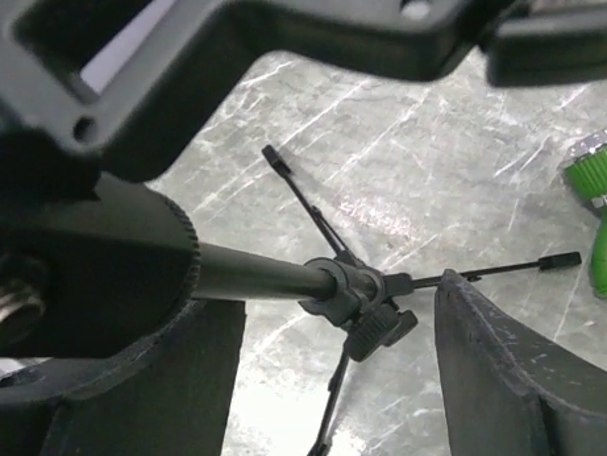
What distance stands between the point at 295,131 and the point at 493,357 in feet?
0.975

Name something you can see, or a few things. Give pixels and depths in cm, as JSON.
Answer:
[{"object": "small black tripod stand", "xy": [353, 301], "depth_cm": 19.1}]

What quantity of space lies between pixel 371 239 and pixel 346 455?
0.418 feet

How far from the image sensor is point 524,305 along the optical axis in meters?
0.319

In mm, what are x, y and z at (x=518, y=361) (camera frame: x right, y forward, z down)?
(33, 84, 20)

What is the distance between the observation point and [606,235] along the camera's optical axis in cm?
29.5

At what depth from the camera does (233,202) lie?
0.374 metres

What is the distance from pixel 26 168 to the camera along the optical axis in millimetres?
54

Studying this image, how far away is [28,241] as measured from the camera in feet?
0.178

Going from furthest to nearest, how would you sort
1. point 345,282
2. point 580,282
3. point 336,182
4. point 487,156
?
point 336,182, point 487,156, point 580,282, point 345,282

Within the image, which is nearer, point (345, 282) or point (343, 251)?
point (345, 282)

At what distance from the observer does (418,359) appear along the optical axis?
0.331m

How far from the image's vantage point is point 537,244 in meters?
0.321

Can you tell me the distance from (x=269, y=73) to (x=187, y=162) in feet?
0.264

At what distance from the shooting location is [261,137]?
0.374 meters

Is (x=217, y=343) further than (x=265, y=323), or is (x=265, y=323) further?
(x=265, y=323)

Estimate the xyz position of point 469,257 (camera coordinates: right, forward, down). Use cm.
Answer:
(9.9, 33.0, 1.8)

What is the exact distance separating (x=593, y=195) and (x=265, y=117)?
207 mm
